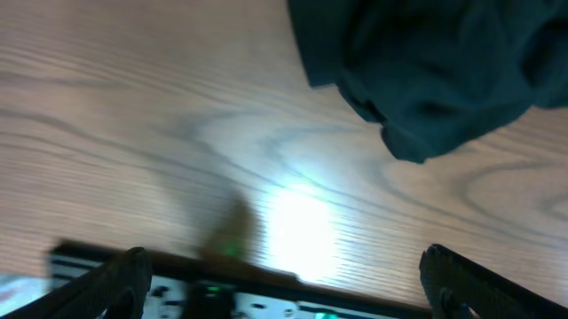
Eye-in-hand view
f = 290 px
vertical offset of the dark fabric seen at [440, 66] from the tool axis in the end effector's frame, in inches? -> Go 1.6 in up.
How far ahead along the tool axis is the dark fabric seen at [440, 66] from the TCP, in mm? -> About 149 mm.
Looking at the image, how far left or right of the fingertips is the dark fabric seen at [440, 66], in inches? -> Looks like 4.5 in to the right.
